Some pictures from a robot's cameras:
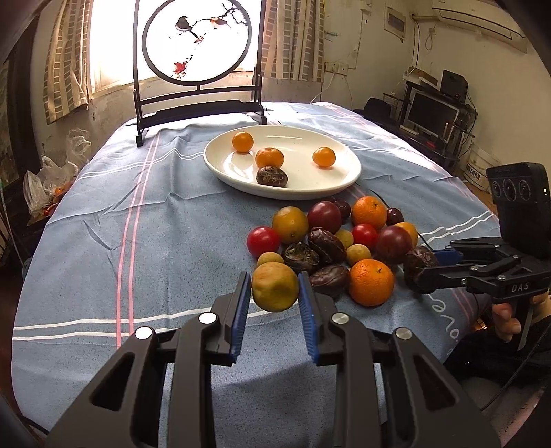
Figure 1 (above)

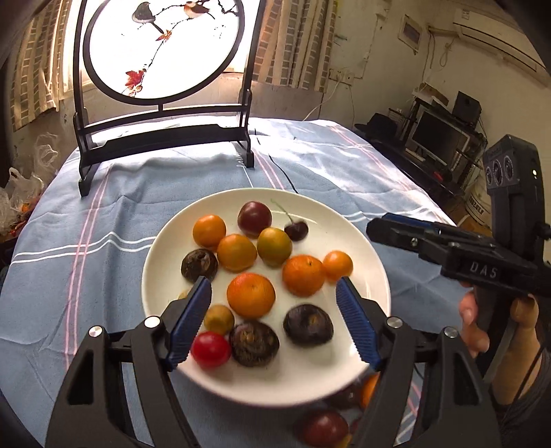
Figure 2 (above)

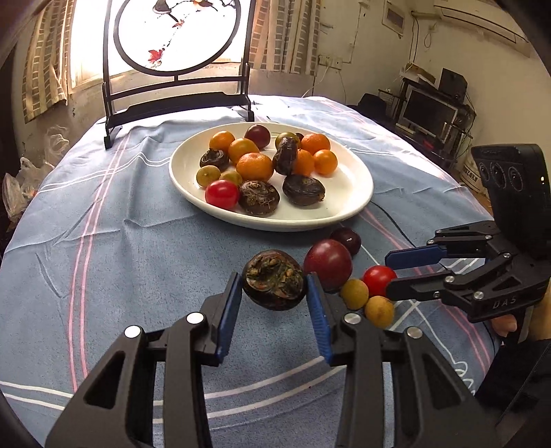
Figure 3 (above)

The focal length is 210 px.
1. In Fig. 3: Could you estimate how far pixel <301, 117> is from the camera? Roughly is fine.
Roughly 525 mm.
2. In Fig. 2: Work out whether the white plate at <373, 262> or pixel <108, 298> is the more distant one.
The white plate at <373, 262> is deeper.
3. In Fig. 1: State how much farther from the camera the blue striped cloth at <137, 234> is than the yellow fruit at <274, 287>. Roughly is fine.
Around 108 mm, I think.
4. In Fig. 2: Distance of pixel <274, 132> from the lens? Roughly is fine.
It's about 573 mm away.
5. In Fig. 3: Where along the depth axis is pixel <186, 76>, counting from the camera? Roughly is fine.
Estimated at 867 mm.
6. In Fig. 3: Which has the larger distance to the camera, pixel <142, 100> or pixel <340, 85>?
Pixel <340, 85> is more distant.
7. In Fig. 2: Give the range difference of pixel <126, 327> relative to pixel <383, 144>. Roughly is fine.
Roughly -958 mm.
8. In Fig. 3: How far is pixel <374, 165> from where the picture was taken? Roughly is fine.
It's roughly 354 mm from the lens.
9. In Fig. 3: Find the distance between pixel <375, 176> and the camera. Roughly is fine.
Approximately 319 mm.
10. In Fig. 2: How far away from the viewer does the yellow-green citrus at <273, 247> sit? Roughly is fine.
About 211 mm from the camera.
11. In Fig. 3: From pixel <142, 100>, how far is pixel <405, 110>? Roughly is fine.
1844 mm or so.
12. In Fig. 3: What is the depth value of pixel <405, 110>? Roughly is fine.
It's 1263 mm away.
